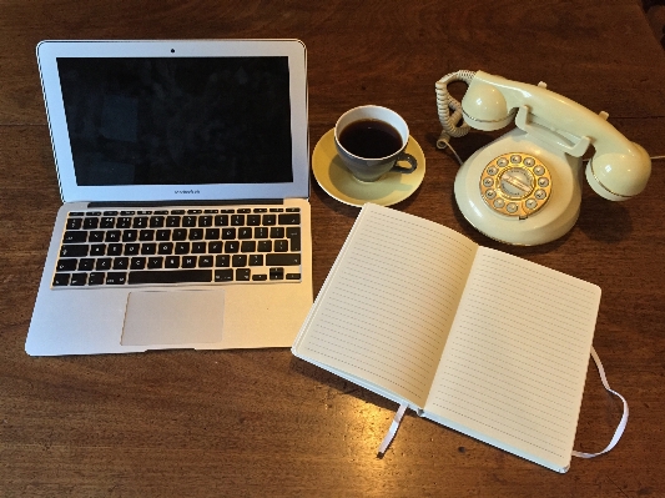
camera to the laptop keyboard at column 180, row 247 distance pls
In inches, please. The laptop keyboard at column 180, row 247 sits about 40.3 in away.
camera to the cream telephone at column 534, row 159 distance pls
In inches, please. The cream telephone at column 534, row 159 sits about 41.2 in away.
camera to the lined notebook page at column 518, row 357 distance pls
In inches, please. The lined notebook page at column 518, row 357 sits about 37.4 in away.
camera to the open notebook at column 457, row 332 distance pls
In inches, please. The open notebook at column 457, row 332 sits about 37.9 in away.
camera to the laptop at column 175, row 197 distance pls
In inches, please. The laptop at column 175, row 197 sits about 41.5 in away.
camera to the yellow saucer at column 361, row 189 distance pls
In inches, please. The yellow saucer at column 361, row 189 sits about 42.4 in away.
